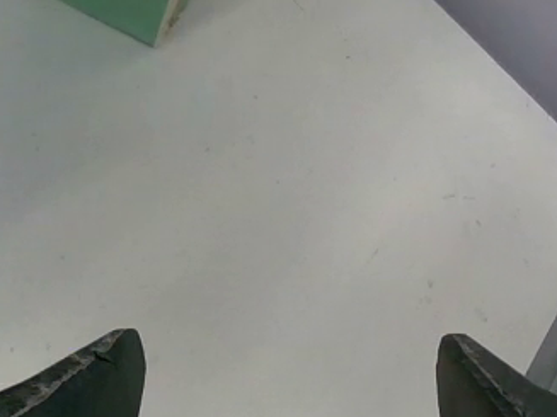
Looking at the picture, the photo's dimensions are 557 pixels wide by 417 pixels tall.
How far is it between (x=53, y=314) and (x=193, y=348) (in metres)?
0.084

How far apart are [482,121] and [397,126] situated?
11.8 centimetres

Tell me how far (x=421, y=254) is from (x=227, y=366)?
0.204 m

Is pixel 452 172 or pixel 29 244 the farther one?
pixel 452 172

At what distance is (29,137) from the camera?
1.453 feet

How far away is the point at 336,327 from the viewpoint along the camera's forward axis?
464 millimetres

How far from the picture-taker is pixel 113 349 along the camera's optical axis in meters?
0.132

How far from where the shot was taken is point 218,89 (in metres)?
0.540

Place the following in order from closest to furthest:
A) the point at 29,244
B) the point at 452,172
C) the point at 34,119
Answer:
the point at 29,244 < the point at 34,119 < the point at 452,172

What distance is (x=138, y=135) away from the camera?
482 millimetres

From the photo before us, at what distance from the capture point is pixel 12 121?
44.4 cm

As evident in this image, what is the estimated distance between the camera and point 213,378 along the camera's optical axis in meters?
0.405

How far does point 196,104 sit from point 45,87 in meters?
0.109

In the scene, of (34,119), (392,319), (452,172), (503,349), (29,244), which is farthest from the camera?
(452,172)

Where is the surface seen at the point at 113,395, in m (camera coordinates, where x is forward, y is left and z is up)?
(0.130, 0.032, -0.037)

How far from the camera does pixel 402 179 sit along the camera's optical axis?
578 mm

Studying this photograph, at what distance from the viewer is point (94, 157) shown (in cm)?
45.6

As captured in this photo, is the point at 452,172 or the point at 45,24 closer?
the point at 45,24

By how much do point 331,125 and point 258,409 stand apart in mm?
264

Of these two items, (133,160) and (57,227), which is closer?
(57,227)

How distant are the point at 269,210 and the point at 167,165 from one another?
8.0 centimetres

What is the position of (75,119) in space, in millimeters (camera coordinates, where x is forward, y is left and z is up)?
(465, 136, 59)

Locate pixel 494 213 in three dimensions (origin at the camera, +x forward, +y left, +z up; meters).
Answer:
(0.610, -0.200, -0.005)
